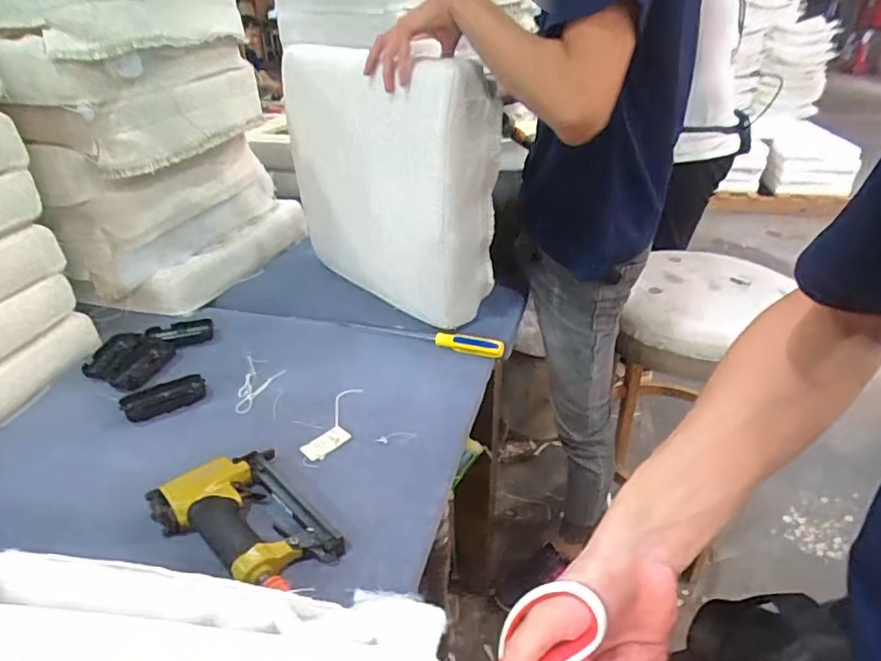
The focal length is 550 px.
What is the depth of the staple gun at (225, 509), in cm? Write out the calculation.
Edge pixels: (191, 470), (288, 589)
Physical span ≈ 17.0 cm
Span in pixels = √((288 − 191)² + (589 − 470)²) = 154 px
Distance = focal length × physical span / span in pixels = 550 × 17.0 / 154 = 60.7 cm
